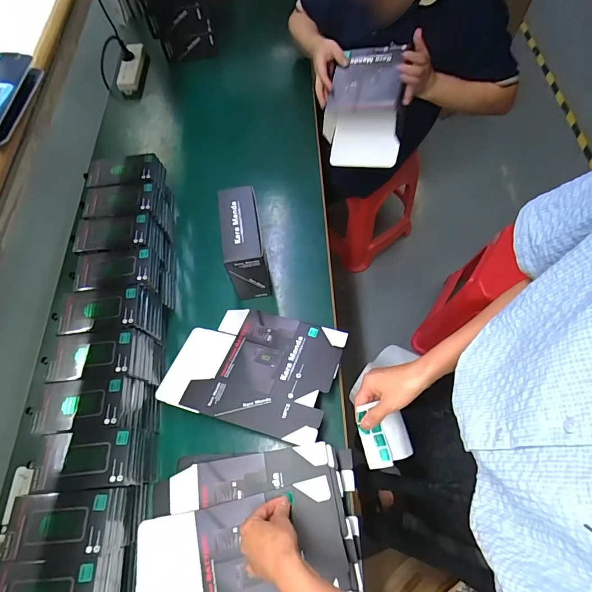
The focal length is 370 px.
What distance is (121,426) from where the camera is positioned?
553 mm

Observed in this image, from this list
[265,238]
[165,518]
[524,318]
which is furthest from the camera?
[265,238]

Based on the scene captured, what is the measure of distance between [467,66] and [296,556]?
98.0cm

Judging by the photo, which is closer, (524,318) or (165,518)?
(524,318)

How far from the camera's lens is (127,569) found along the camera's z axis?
0.546 meters

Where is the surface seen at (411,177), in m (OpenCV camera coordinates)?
(0.429, -0.440, 1.380)

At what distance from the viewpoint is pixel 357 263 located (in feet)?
5.104

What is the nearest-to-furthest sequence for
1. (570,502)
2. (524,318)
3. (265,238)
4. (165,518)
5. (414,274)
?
(570,502) < (524,318) < (165,518) < (265,238) < (414,274)

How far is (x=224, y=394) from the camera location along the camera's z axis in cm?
65.2

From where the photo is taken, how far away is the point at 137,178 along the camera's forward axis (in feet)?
2.431

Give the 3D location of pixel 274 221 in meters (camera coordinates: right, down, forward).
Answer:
(-0.048, -0.171, 0.851)

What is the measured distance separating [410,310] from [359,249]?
3.682 ft

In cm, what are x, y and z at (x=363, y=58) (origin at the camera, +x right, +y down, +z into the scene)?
(15.1, -53.0, 83.0)

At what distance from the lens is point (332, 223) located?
1.334 m

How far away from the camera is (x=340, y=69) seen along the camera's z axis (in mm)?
842

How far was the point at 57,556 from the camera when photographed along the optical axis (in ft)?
1.582

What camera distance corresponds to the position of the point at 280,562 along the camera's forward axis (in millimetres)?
420

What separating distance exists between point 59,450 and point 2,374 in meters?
0.747

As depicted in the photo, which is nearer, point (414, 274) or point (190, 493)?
point (190, 493)

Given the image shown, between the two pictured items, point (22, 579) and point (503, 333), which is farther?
point (22, 579)

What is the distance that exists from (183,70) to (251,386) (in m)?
0.979

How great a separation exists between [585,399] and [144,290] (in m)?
0.623

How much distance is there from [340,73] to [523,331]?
0.727 meters
